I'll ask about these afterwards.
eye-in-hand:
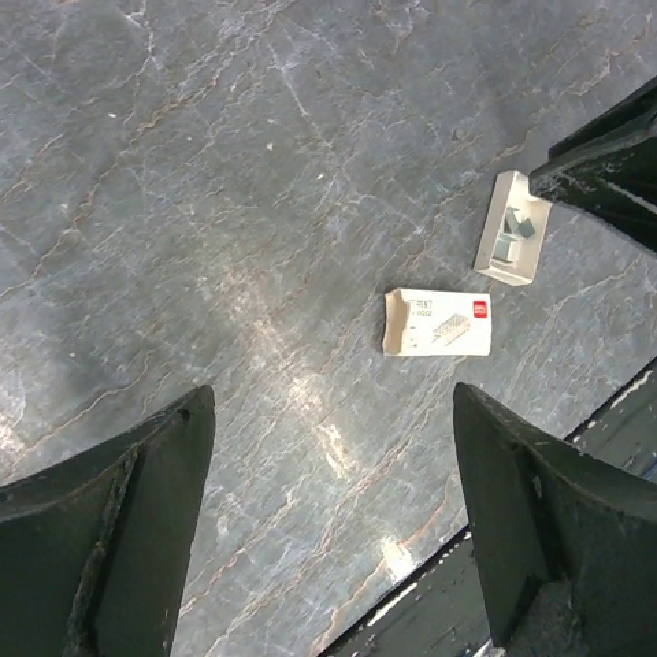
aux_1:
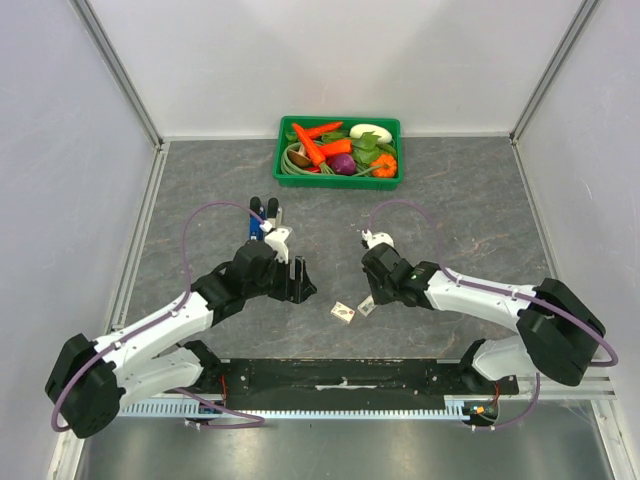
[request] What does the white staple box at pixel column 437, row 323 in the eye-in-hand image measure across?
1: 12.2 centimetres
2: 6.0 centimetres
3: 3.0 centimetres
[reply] 3
